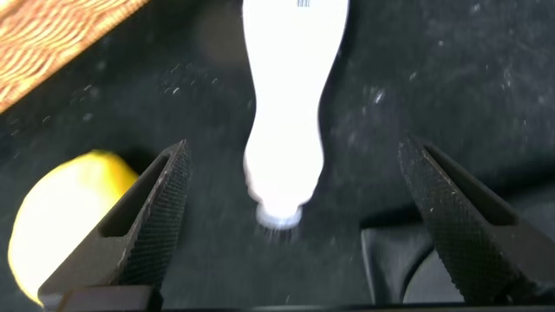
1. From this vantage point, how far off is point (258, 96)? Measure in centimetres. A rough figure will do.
14
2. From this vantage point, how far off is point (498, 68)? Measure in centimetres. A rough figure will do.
16
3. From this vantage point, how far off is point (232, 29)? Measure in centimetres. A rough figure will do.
16
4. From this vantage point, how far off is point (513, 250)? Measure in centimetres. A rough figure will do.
7
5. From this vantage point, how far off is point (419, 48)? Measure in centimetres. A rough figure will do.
16
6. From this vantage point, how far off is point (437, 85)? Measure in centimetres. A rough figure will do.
16
